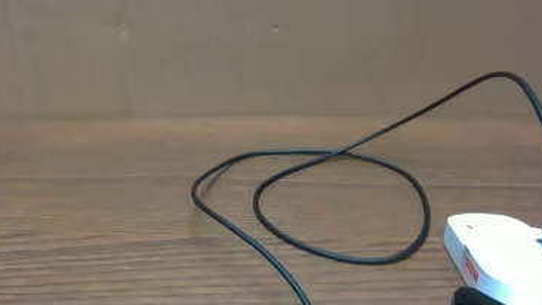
Input: I want to know how far pixel (261, 277) is from the camera.
a) 0.368 m
b) 0.749 m
Output: a
Input: Who's closer to the camera, pixel (483, 202) or pixel (405, 28)?
a) pixel (405, 28)
b) pixel (483, 202)
Output: b
Input: Which object has the greater depth, pixel (397, 147) or pixel (455, 203)?
a) pixel (455, 203)
b) pixel (397, 147)
Output: b
Input: How far into the scene is pixel (262, 24), counting from the camera?
a) 0.340 m
b) 1.004 m
c) 1.725 m
d) 0.584 m
Output: d
Input: Find the distance between pixel (473, 160) and the camera.
a) 1.920 m
b) 0.537 m
c) 3.633 m
d) 1.015 m
Output: b
Input: How far apart, point to point, are pixel (397, 147) and pixel (473, 160)?
a) 0.077 m
b) 0.041 m
Output: a
